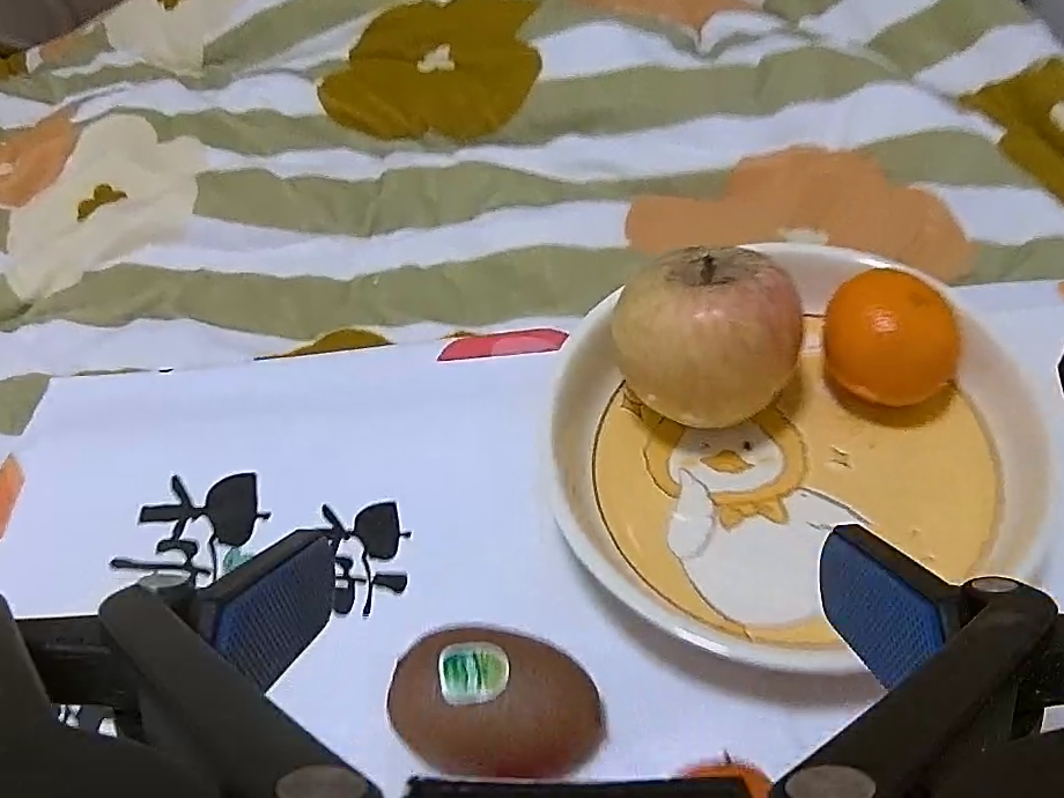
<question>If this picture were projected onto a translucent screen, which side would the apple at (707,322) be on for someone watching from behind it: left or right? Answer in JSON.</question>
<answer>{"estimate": "left"}</answer>
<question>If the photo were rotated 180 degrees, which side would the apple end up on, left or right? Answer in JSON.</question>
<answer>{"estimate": "left"}</answer>
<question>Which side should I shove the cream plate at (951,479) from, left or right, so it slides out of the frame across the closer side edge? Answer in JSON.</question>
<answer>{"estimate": "left"}</answer>
